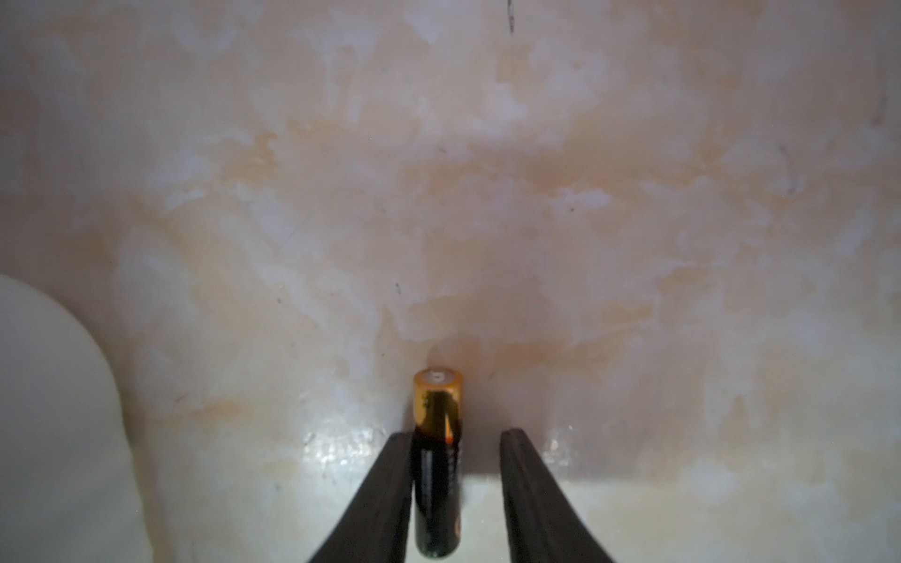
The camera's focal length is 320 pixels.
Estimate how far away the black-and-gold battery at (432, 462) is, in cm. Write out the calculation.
Actual size ≈ 1.3 cm
Opposite edges: (411, 462), (459, 462)
Size in pixels = 459 - 411 = 48 px
Distance = focal length * actual size / size in pixels = 320 * 1.3 / 48 = 8.7 cm
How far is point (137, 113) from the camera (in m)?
0.09
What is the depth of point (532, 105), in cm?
8.7
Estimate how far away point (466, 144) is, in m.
0.09
